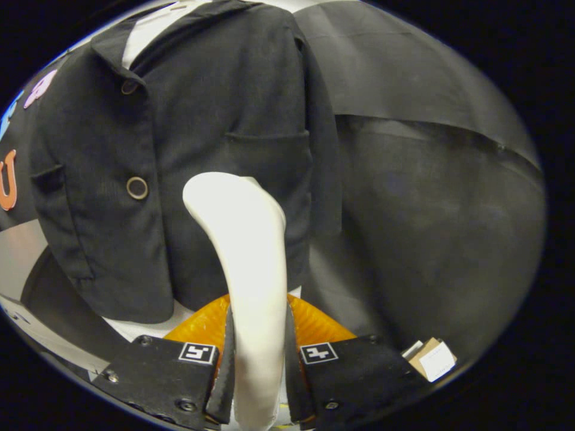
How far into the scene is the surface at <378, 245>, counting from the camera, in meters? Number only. 0.497
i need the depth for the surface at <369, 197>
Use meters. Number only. 0.476
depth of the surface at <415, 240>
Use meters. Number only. 0.401
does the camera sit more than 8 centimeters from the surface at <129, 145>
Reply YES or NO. YES
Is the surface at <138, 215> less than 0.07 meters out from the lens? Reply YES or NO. NO
